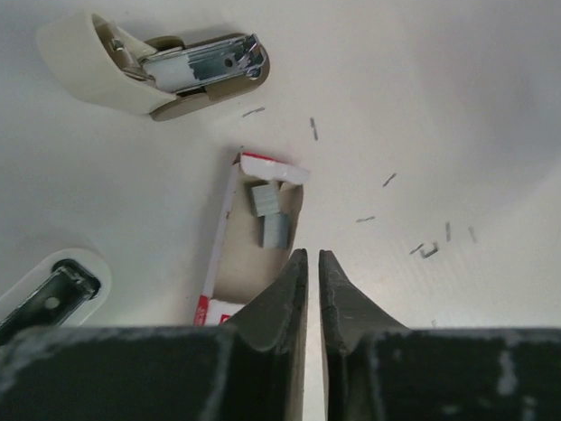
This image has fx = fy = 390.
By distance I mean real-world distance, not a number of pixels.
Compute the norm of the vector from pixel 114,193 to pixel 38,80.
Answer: Approximately 5.2cm.
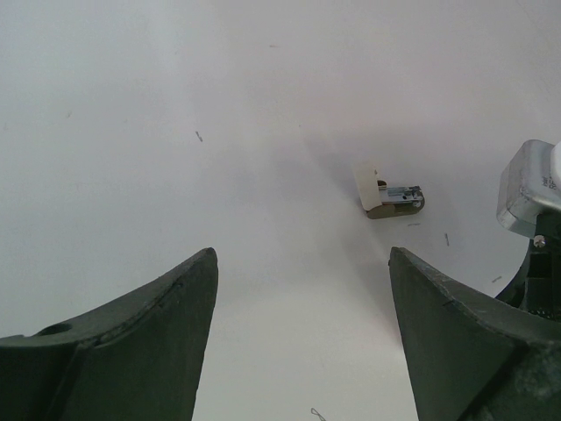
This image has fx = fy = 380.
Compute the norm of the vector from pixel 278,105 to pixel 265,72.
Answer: Approximately 4.6cm.
